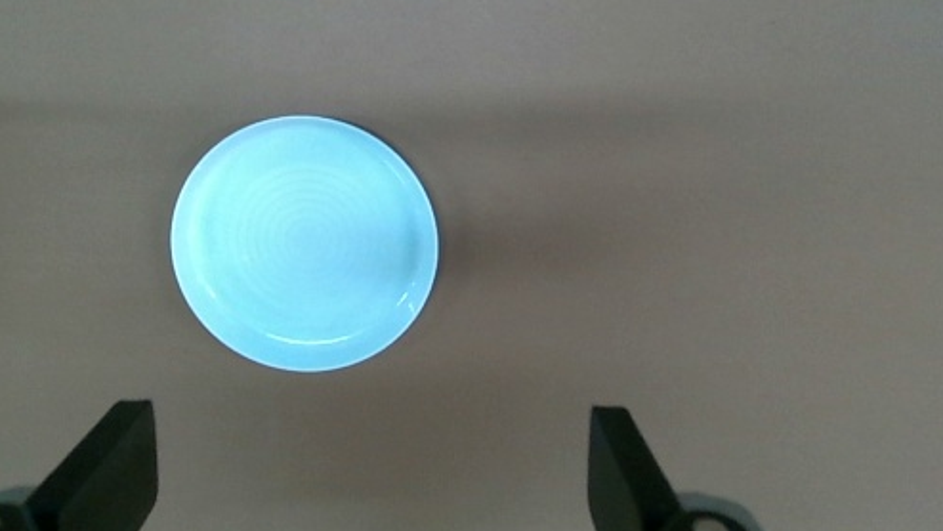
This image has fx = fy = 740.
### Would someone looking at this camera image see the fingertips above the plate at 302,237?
No.

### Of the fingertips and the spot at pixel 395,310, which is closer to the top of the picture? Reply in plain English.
The spot at pixel 395,310 is closer to the top edge than the fingertips.

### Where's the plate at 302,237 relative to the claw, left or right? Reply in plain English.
Hmm, left.

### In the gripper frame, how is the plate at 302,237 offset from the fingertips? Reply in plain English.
Shift 7.5 cm to the left, 4.0 cm down and 36.0 cm forward.

